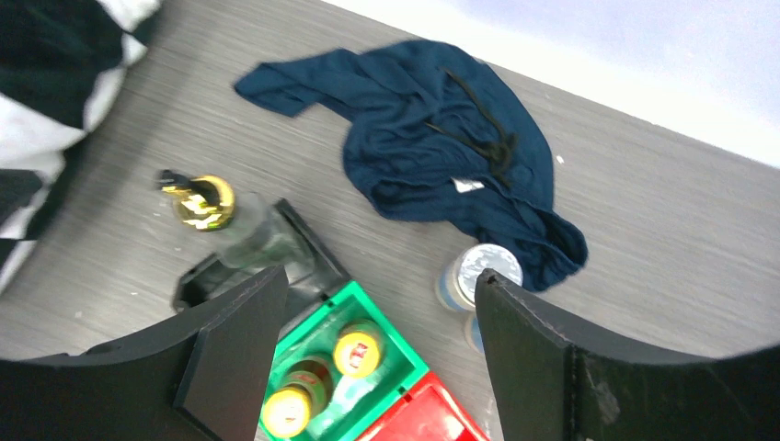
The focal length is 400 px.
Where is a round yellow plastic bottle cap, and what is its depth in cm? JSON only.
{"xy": [356, 354], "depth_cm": 29.5}
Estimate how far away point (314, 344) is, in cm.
47.2
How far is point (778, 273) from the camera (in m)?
0.510
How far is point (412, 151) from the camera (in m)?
0.490
